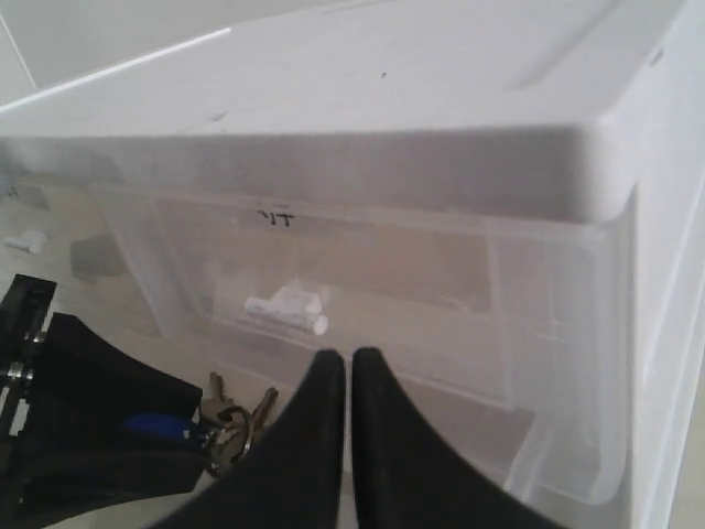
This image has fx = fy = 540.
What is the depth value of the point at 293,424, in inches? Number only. 3.3
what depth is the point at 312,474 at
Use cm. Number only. 7.0
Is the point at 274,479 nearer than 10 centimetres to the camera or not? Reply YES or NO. YES
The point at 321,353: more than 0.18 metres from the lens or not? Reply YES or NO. NO
